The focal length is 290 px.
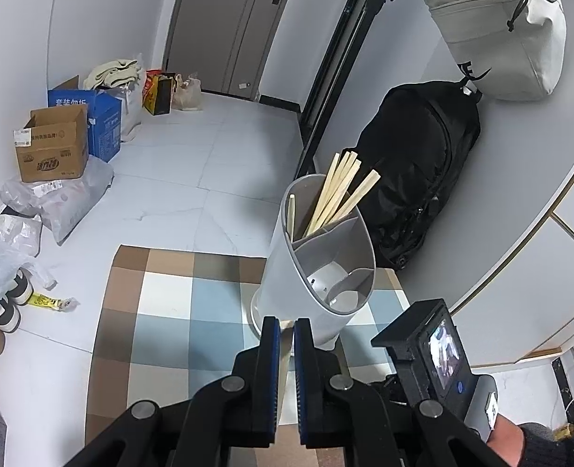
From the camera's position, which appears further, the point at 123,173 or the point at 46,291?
the point at 123,173

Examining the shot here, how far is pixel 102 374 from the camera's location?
0.727 feet

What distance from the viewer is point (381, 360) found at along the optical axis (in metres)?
0.341

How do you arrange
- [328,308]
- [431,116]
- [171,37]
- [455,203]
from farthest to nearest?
[171,37] → [455,203] → [431,116] → [328,308]

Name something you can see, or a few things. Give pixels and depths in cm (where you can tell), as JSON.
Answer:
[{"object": "grey utensil holder", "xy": [318, 256]}, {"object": "black backpack", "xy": [416, 172], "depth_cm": 43.2}, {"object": "checked mat", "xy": [173, 312], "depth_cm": 30.7}, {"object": "thin chopstick", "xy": [284, 359]}, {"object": "pale bag", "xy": [505, 32]}]

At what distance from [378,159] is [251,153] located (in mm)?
1128

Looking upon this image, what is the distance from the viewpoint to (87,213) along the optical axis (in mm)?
872

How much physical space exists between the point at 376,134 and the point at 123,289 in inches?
20.25

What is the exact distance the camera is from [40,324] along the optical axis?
54.5 centimetres

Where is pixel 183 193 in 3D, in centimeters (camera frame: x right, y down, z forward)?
(-42.0, -16.6, 112.2)

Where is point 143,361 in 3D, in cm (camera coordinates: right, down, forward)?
(-15.0, 13.0, 25.2)

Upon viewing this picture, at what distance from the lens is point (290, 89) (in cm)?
223.1

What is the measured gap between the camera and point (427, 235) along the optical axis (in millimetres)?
553

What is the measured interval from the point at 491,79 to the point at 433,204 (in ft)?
0.825

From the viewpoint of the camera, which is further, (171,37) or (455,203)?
(171,37)

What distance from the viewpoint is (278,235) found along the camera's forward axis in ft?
0.793

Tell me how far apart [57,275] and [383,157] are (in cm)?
92.9

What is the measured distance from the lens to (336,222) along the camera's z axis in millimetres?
282
